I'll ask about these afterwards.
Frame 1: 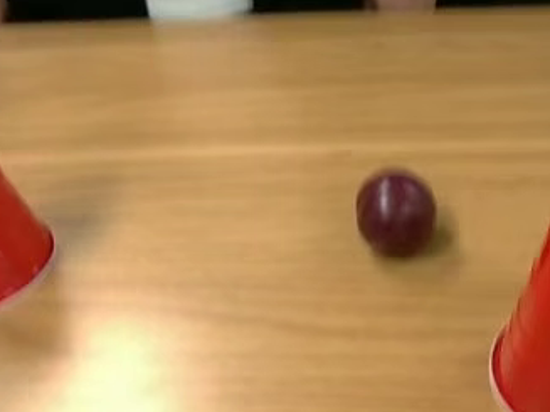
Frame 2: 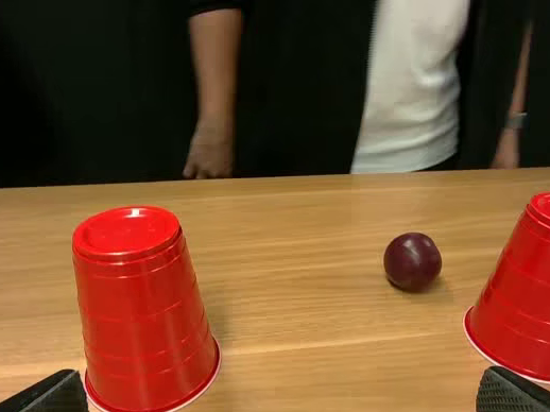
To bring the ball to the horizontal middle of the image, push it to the left.
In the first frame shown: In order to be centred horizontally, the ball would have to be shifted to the left.
